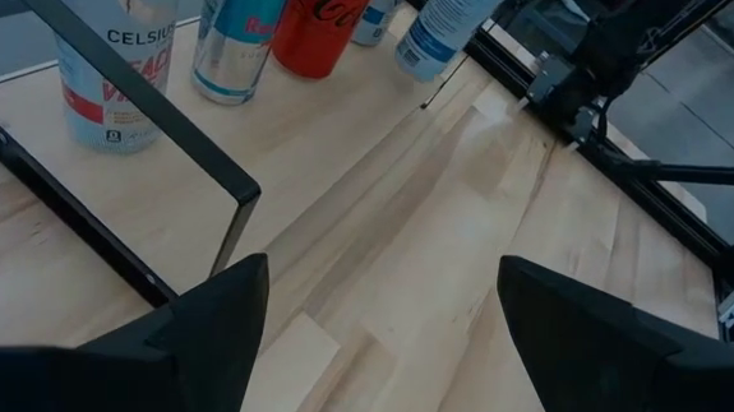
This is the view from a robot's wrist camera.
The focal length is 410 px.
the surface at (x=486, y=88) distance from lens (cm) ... 65.7
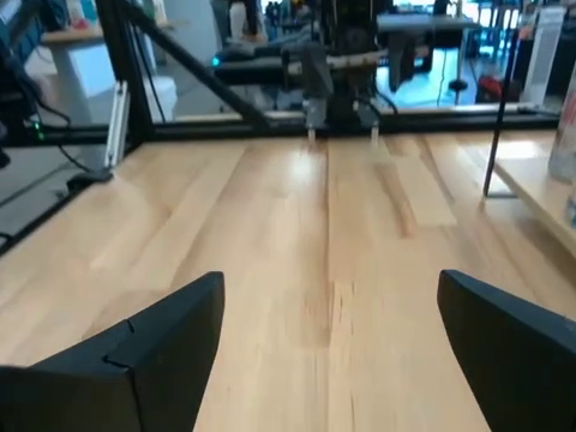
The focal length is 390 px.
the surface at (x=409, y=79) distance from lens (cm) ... 45.5
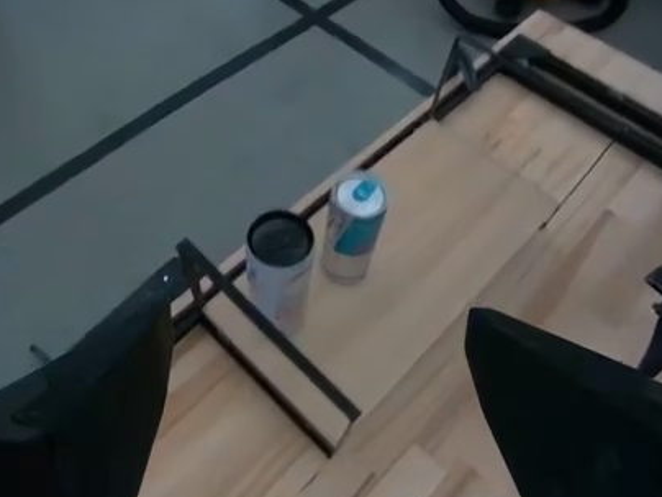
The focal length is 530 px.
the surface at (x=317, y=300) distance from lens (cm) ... 57.4
